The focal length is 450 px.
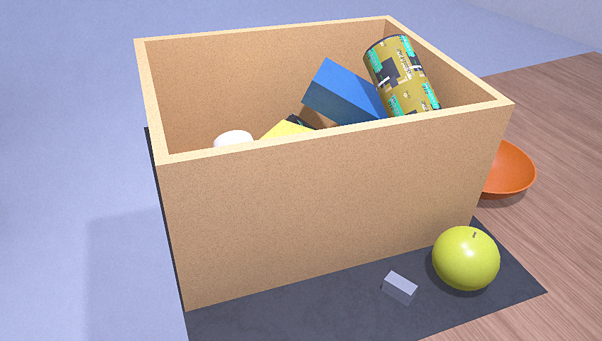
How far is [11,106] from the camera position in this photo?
7.669 feet

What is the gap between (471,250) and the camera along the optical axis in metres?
0.532

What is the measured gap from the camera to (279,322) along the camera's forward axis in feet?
1.730

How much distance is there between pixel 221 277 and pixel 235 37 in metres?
0.345

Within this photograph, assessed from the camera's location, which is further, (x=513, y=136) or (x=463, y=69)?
(x=513, y=136)

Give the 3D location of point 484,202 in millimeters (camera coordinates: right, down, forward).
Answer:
(292, 51, 711)

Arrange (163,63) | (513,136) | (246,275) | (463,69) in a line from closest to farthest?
(246,275) → (463,69) → (163,63) → (513,136)

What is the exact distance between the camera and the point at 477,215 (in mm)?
687

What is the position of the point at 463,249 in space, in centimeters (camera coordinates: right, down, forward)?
(19.4, 9.5, 53.5)

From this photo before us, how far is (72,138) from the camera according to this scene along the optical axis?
212.9cm

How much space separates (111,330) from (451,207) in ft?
3.835

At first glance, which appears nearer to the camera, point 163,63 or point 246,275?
point 246,275

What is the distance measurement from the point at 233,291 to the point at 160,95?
1.028 feet

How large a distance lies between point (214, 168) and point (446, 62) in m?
0.355

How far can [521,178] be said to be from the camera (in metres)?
0.723

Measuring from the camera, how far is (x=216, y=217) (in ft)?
1.505

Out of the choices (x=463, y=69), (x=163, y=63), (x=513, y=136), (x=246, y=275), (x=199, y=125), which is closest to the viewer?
(x=246, y=275)

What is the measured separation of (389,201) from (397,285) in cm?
10.4

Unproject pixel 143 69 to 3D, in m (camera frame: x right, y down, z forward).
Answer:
(-0.191, -0.122, 0.543)

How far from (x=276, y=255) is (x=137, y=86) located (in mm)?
2300

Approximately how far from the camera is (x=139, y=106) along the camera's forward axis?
2383 millimetres

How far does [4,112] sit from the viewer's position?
228.7cm

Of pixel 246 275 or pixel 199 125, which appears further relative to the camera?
pixel 199 125
